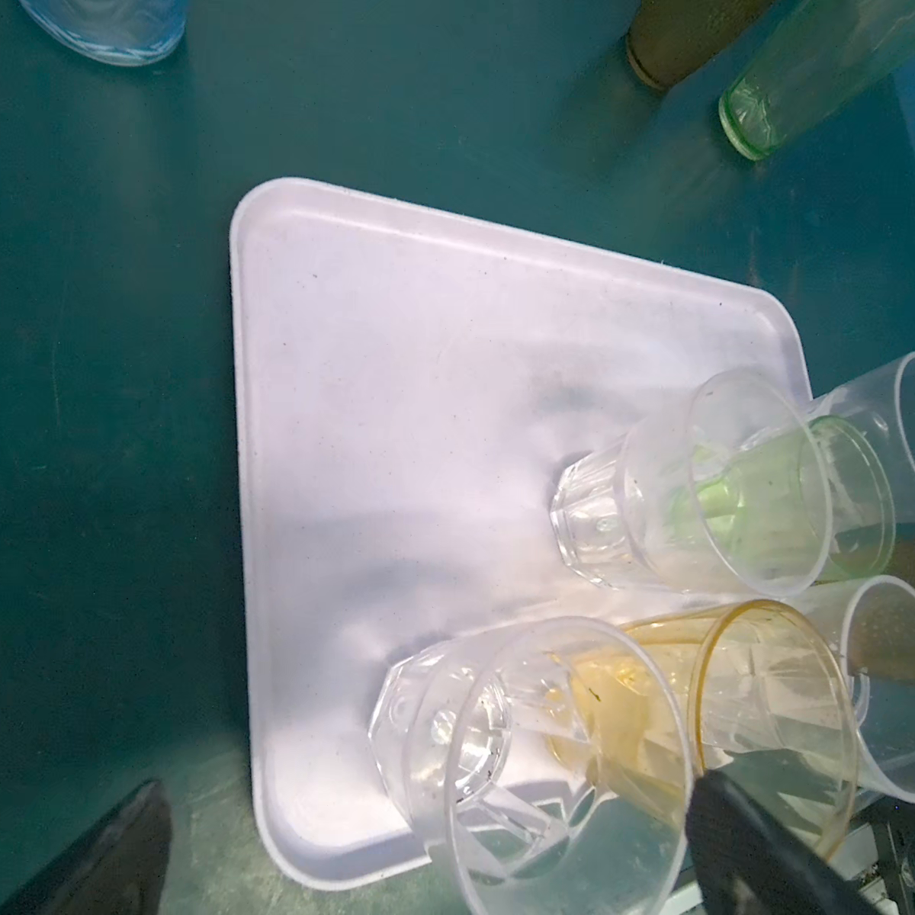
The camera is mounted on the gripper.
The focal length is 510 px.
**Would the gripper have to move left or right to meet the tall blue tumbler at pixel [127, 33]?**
Left

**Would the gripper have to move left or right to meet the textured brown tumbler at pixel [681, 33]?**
Right

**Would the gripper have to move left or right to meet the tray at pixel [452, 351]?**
Right

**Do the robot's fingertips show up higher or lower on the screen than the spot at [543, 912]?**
Higher

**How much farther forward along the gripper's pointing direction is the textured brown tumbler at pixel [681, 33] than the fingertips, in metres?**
0.366 m

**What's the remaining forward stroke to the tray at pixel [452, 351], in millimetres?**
194 mm

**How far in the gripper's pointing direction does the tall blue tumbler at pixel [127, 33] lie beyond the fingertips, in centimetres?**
19.5 cm

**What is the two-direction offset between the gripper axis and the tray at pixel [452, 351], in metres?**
Right by 0.014 m, then up by 0.036 m

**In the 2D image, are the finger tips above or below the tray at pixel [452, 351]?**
Below

